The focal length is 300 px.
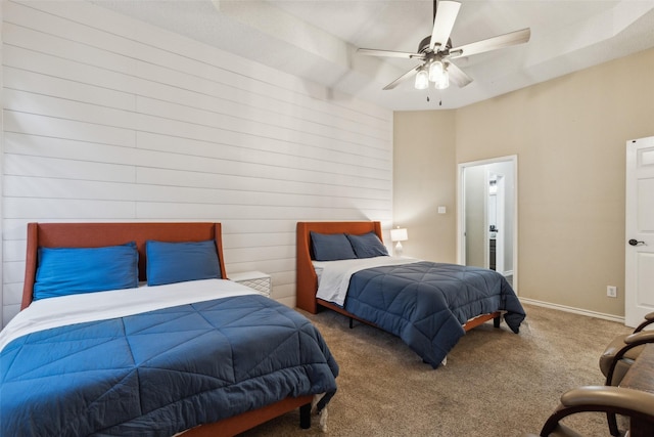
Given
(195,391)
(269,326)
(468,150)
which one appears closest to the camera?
(195,391)

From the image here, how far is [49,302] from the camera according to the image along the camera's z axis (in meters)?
1.99

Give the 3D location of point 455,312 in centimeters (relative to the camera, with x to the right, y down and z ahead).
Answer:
(108, 79, 249)

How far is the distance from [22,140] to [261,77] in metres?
2.37

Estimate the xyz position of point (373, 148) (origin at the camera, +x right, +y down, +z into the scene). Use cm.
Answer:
(78, -116, 496)

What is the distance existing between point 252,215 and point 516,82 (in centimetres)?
404

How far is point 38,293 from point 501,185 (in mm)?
6796

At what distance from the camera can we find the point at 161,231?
2871mm

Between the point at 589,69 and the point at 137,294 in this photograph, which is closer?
the point at 137,294

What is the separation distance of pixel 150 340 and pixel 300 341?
74 cm

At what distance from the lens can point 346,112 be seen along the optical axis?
4594mm

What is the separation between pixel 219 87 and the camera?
3371 mm

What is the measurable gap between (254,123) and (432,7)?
2307 millimetres

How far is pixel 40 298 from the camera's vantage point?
2.13 metres

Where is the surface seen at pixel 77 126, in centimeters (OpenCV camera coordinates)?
(-218, -80, 258)

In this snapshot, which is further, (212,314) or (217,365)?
(212,314)

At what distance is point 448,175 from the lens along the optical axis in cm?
516

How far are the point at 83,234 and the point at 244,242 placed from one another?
4.94 ft

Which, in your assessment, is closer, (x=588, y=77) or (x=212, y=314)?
(x=212, y=314)

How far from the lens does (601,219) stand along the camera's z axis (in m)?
3.60

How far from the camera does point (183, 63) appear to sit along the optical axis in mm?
3133

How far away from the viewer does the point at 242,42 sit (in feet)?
10.6

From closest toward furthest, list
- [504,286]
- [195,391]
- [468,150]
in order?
[195,391] → [504,286] → [468,150]
